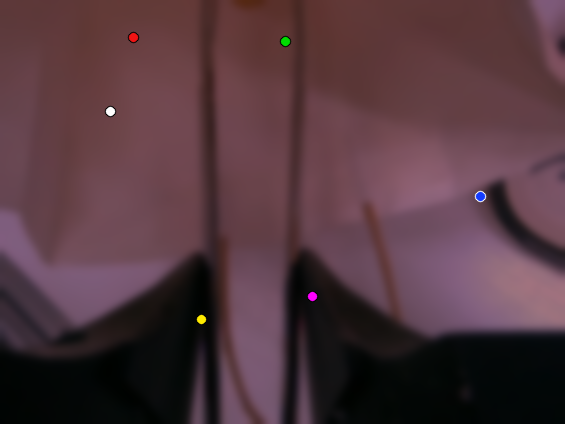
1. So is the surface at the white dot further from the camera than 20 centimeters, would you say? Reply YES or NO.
YES
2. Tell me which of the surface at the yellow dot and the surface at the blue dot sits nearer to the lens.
the surface at the yellow dot
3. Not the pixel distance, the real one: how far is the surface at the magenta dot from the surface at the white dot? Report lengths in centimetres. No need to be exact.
21 centimeters
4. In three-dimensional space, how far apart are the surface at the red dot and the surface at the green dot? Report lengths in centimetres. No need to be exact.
9 centimeters
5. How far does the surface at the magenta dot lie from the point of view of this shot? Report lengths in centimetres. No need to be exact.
10 centimeters
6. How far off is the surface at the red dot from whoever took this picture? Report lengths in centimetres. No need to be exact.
25 centimeters
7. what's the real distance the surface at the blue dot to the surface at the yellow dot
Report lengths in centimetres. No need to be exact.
18 centimeters
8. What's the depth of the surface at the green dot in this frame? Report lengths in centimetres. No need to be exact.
24 centimeters
